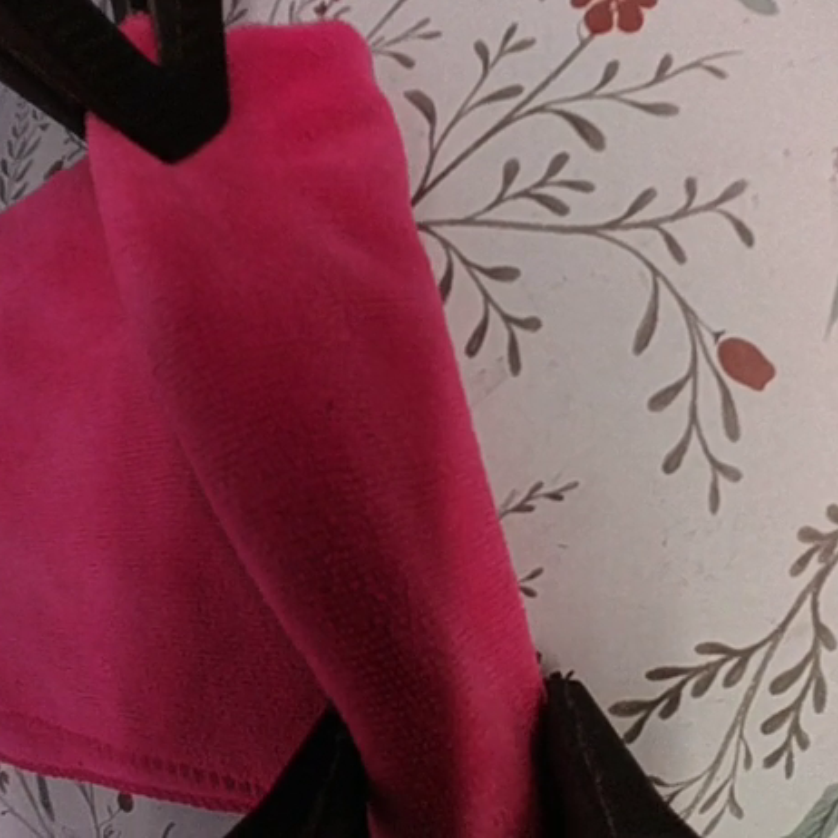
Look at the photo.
Input: the pink towel @ (189, 510) relative to the jaws, all three axes please
Use cm. Round it.
Output: Left 5cm, up 2cm and forward 2cm
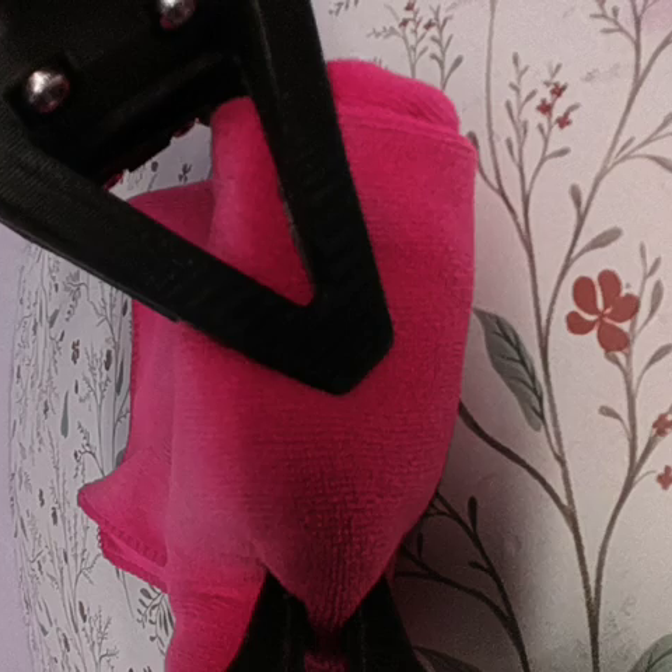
Input: the pink towel @ (254, 472) relative to the jaws, all three axes please
Use cm. Round it.
Output: Left 1cm, up 4cm and back 1cm
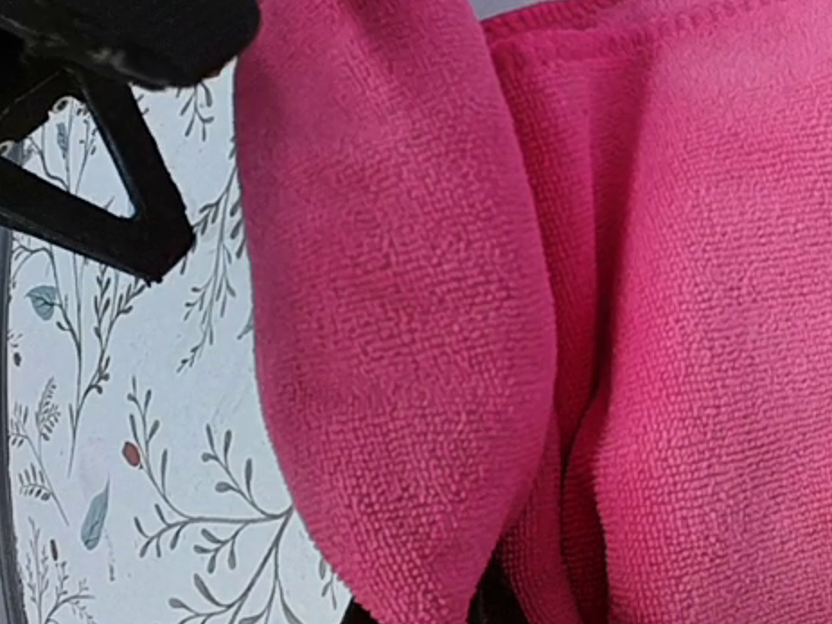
Input: the pink towel @ (626, 268) relative to the jaws, all three axes please
Use cm. Round it.
Output: Right 3cm, up 4cm and forward 3cm
